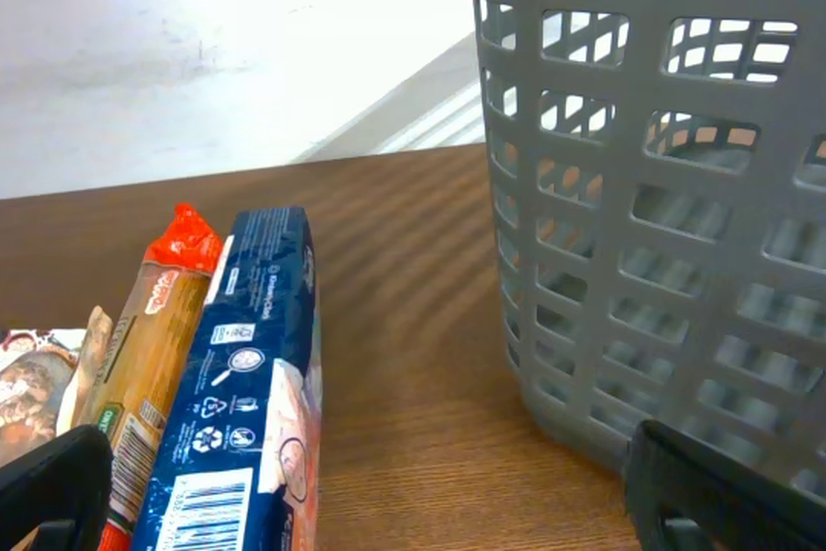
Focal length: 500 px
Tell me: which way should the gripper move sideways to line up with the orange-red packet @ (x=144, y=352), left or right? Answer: left
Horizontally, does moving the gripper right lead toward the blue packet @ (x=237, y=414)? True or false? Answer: false
